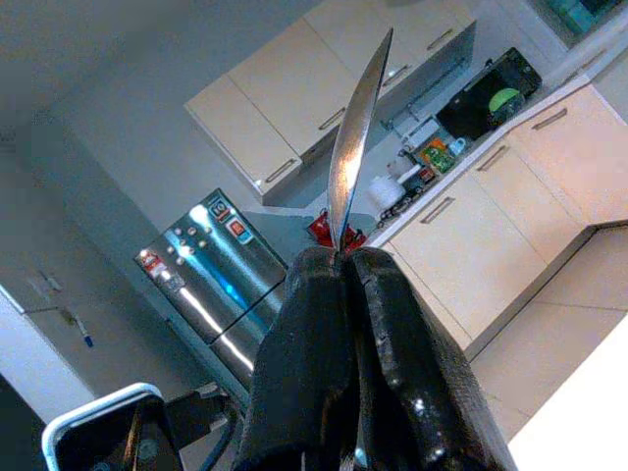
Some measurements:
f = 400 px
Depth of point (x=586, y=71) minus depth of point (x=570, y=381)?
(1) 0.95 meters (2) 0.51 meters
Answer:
1
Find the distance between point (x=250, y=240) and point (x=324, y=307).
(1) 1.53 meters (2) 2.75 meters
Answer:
1
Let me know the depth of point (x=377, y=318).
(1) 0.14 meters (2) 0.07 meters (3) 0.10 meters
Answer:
2
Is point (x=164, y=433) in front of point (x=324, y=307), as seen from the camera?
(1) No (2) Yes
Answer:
1
